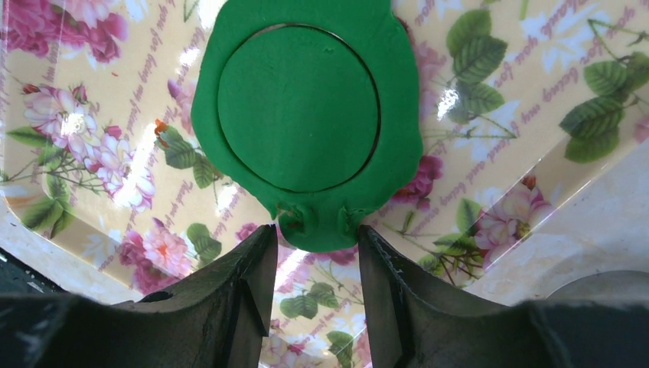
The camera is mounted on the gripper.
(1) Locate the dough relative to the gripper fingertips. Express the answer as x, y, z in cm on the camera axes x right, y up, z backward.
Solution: 3.3, 5.4, 3.1
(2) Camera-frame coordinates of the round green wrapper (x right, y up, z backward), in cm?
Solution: -1.0, 3.0, -12.5
